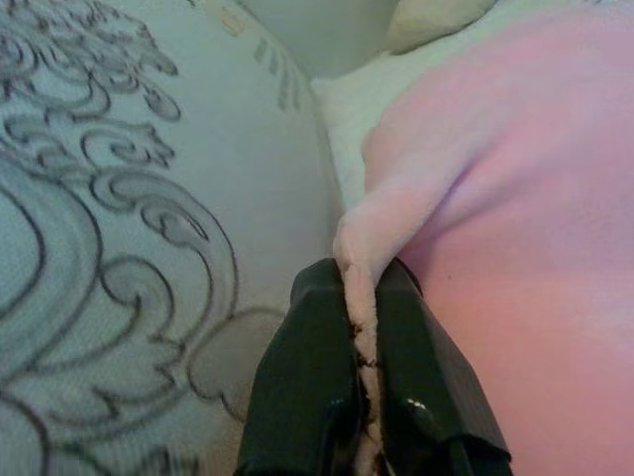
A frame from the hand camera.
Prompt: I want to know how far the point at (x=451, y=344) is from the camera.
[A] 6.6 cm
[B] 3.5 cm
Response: A

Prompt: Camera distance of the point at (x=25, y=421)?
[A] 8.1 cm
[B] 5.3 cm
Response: A

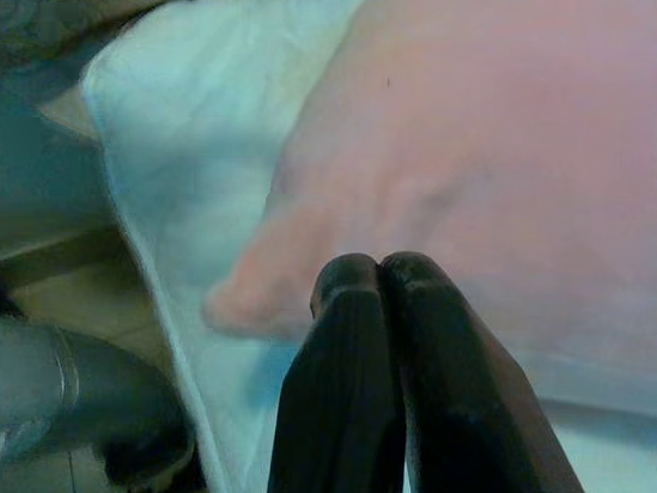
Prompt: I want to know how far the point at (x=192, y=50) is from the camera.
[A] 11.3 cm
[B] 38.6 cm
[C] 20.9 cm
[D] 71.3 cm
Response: B

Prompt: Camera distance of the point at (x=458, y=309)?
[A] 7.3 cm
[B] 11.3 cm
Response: A

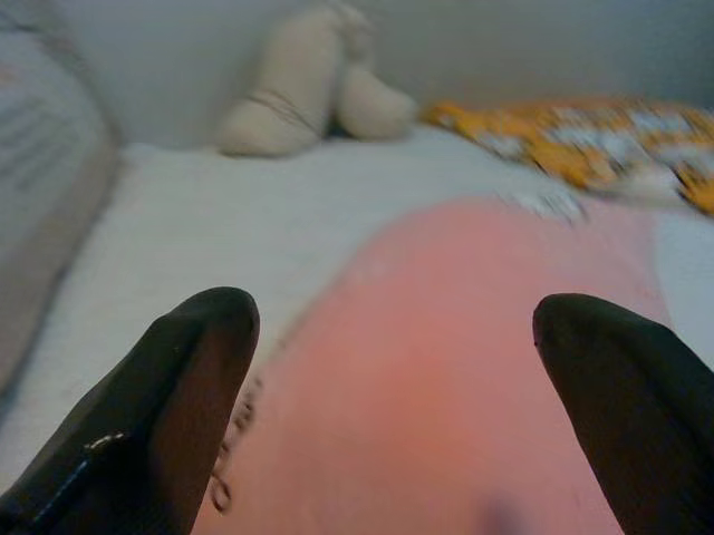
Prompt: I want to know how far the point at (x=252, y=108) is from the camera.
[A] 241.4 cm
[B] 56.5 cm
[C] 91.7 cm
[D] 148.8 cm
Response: C

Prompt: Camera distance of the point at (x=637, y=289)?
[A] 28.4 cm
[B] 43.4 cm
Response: A

